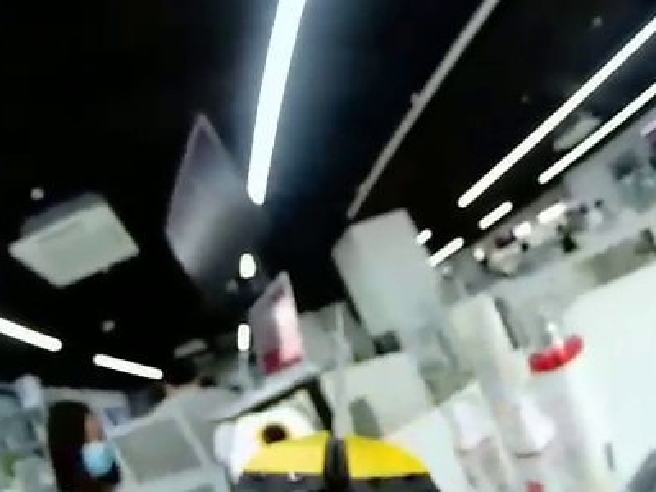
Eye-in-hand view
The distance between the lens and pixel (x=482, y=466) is 0.20 m.
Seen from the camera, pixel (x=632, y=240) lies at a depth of 1.80 m.
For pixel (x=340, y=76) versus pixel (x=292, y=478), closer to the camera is pixel (x=292, y=478).
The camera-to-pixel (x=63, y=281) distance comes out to 2.65 m.
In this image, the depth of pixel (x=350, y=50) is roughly 2.40 m.
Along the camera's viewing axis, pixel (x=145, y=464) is 1.15 m out.
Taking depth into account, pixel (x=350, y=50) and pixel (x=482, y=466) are 2.78 m apart.
